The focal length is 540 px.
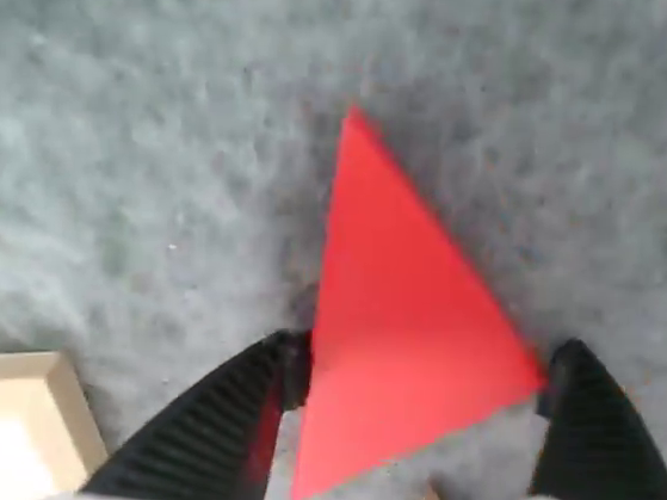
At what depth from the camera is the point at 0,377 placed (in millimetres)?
113

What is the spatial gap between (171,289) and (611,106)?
86 millimetres

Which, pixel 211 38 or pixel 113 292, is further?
pixel 113 292

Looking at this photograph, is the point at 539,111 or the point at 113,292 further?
the point at 113,292

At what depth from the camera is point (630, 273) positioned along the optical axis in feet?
0.329

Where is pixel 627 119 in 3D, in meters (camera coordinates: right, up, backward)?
(0.047, 0.021, -0.088)

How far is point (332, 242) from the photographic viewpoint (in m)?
0.101

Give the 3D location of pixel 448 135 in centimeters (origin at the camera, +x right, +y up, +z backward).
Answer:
(1.9, 1.9, -9.1)

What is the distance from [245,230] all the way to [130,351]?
4.0 centimetres

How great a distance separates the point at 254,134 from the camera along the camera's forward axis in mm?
93

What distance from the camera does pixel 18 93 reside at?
91 millimetres

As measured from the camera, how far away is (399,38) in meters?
0.084

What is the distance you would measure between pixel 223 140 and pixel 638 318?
85 mm

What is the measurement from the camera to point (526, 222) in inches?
3.82

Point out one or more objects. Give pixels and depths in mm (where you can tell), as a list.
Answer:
- red triangle [399, 325]
- tray [29, 372]: 113 mm

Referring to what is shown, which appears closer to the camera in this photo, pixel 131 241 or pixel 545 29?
pixel 545 29

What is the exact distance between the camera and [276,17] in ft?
0.275

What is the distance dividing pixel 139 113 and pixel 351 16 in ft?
0.128
